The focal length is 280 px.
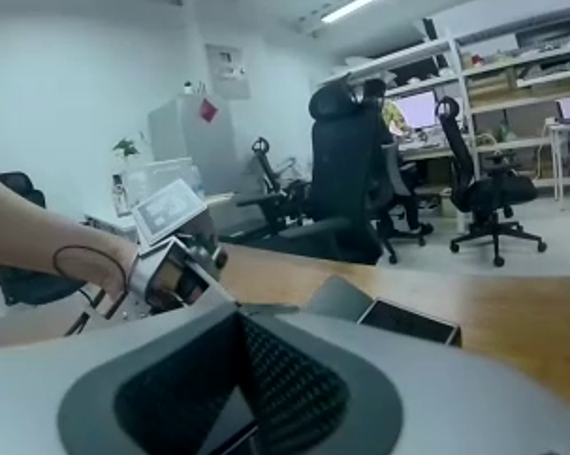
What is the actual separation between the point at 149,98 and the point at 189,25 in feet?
3.08

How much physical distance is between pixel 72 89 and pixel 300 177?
7.015 feet

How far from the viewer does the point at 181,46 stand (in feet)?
7.64

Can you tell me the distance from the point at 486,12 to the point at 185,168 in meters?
5.49

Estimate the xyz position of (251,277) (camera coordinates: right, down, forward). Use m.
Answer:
(-0.069, 0.105, 0.600)

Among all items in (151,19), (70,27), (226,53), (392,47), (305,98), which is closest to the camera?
(70,27)

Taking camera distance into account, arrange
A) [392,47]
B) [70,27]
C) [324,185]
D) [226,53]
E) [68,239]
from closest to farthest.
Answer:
[68,239]
[324,185]
[70,27]
[226,53]
[392,47]

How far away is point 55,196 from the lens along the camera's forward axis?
175.8 cm

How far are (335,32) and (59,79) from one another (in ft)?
12.66

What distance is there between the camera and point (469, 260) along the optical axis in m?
1.93

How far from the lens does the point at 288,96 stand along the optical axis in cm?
332.1

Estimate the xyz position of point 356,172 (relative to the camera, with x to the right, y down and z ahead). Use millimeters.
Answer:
(274, -203, 1065)

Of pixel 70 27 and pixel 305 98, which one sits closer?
pixel 70 27

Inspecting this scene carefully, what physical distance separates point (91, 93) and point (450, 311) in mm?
2597

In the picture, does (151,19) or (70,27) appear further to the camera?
(151,19)

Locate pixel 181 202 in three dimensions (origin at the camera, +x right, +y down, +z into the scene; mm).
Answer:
(-116, -26, 306)

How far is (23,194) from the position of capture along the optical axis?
147.3 centimetres

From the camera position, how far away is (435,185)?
3349 millimetres

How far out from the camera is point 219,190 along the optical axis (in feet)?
7.21

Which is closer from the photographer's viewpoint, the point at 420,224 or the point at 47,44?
the point at 47,44

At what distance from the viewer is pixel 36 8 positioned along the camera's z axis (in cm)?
132.3

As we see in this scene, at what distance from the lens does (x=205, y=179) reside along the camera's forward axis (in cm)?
208.3

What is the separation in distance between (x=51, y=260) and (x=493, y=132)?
12.629 feet
